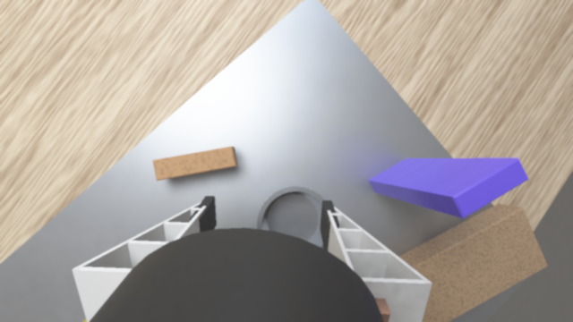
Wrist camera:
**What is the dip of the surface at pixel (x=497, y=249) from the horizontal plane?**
0°

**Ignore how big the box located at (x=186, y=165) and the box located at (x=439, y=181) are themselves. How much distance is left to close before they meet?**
0.109 m

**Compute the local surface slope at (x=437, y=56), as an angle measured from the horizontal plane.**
0°

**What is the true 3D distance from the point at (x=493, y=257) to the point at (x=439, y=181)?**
0.119 m

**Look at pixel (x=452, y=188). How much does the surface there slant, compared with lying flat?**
90°

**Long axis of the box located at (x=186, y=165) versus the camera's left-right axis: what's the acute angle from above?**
10°

